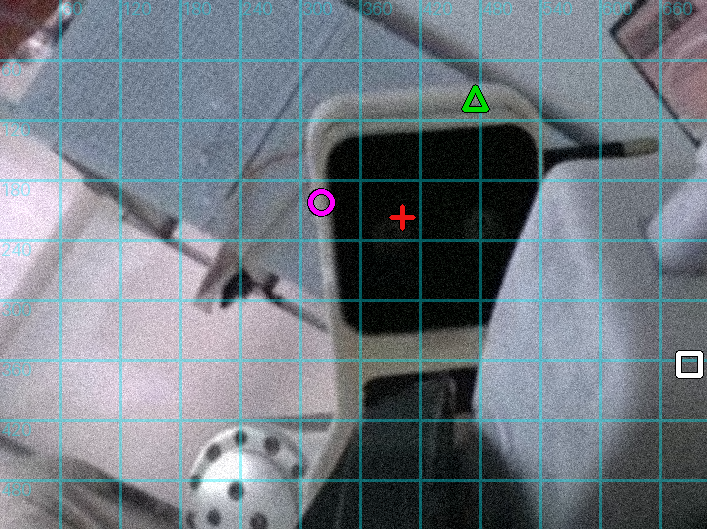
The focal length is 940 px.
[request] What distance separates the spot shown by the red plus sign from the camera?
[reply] Maybe 7.4 in.
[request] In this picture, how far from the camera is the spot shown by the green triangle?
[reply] Somewhere near 7.3 in.
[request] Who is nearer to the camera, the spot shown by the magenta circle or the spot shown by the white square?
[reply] The spot shown by the white square is closest.
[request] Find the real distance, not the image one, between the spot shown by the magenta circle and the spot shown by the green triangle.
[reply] Around 1.4 in.
